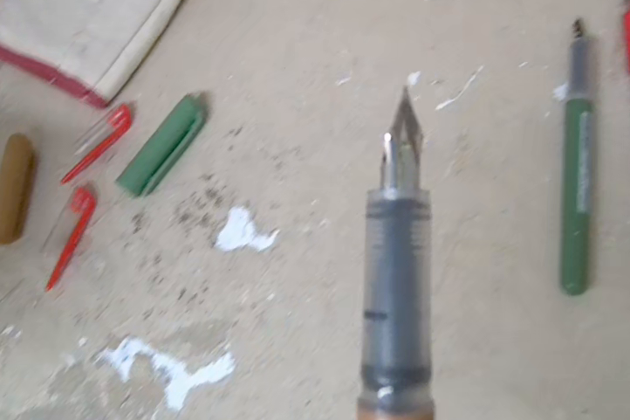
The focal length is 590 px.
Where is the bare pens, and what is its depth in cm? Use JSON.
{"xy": [575, 168], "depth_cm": 24.6}
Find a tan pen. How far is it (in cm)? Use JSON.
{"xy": [396, 241], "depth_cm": 8.9}
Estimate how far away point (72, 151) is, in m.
0.332
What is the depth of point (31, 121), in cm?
35.0
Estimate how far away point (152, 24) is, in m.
0.343
